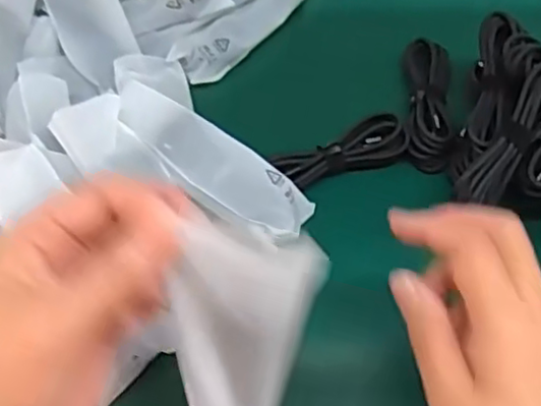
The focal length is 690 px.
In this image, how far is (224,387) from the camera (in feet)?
0.972

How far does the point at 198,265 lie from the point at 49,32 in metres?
0.331

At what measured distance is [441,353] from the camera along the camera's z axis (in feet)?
0.959

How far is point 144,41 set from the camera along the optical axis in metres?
0.521

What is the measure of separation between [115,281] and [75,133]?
215 millimetres

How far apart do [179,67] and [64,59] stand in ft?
0.277

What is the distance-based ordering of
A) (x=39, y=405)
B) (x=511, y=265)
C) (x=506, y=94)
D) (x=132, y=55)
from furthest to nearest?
(x=132, y=55) > (x=506, y=94) > (x=511, y=265) > (x=39, y=405)

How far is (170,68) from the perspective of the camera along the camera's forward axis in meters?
0.517

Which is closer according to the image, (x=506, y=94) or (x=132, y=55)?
(x=506, y=94)

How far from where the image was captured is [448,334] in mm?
294

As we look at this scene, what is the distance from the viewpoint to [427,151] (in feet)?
1.508

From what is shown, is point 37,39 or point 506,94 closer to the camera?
point 506,94

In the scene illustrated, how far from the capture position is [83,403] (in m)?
0.257

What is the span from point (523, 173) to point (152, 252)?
259mm

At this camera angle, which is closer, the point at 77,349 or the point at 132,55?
the point at 77,349

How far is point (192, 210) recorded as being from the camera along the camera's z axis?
0.254 metres

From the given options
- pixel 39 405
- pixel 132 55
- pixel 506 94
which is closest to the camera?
pixel 39 405

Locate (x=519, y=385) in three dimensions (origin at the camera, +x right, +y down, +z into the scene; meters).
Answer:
(0.100, 0.073, 0.274)

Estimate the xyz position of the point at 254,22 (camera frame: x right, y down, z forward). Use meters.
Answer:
(-0.012, -0.141, 0.536)

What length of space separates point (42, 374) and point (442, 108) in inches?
13.32

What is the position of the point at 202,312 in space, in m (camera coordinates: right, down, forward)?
(-0.027, 0.043, 0.272)

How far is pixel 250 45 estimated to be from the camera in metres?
0.531

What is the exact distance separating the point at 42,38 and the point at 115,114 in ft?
0.416
